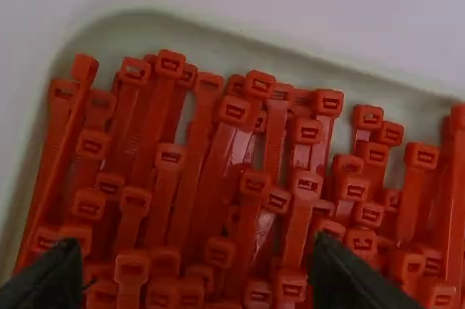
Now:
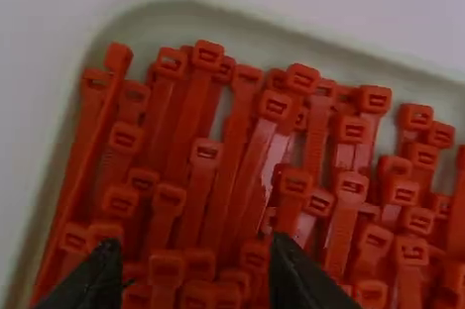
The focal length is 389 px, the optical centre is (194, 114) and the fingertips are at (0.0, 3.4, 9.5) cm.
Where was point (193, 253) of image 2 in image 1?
[159, 252]
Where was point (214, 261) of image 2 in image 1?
[179, 259]
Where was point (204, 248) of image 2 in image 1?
[170, 246]
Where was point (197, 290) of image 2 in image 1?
[162, 286]
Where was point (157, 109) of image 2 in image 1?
[122, 116]
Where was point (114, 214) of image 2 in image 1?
[83, 217]
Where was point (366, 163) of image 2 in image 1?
[322, 162]
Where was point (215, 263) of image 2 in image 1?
[180, 261]
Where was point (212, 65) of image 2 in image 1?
[175, 73]
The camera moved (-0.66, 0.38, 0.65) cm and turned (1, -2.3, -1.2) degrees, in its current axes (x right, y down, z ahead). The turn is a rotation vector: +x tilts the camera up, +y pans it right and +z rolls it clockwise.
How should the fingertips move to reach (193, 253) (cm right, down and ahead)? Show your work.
Match in image 1: (159, 252)
Lens distortion: small
Corrected for the turn = (159, 252) rotated by (-1, 2.3, 1.2) degrees = (172, 259)
Parallax in x = 172 - 193 = -21 px
Pixels from centre = 172 - 194 = -22 px
Depth = (focal length * move right - pixels from centre * move ahead) / parallax = (389 * (-0.66) - (-22) * 0.65) / (-21) = (-256.74 - (-14.3)) / (-21) = -242.44 / (-21) = 11.5 cm
Right of the camera = (x - centre x) * depth / focal length = (193 - 194) * 11.5 / 389 = 0.0 cm
Down from the camera = (y - centre y) * depth / focal length = (253 - 114) * 11.5 / 389 = 4.1 cm
From the fingertips = (right, down, depth) - fingertips = (0.0, 4.1, 11.5) - (0.0, 3.4, 9.5) = (0.0, 0.7, 2.0) cm
Between the fingers? no
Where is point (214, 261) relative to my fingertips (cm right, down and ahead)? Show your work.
Match in image 1: (179, 259)
Lens distortion: small
Corrected for the turn = (179, 259) rotated by (-1, 2.3, 1.2) degrees = (191, 266)
Parallax in x = 191 - 214 = -23 px
Pixels from centre = 191 - 194 = -3 px
Depth = (focal length * move right - pixels from centre * move ahead) / parallax = (389 * (-0.66) - (-3) * 0.65) / (-23) = (-256.74 - (-1.95)) / (-23) = -254.79 / (-23) = 11.1 cm
Right of the camera = (x - centre x) * depth / focal length = (214 - 194) * 11.1 / 389 = 0.6 cm
Down from the camera = (y - centre y) * depth / focal length = (261 - 114) * 11.1 / 389 = 4.2 cm
From the fingertips = (right, down, depth) - fingertips = (0.6, 4.2, 11.1) - (0.0, 3.4, 9.5) = (0.6, 0.8, 1.6) cm
Between the fingers? maybe
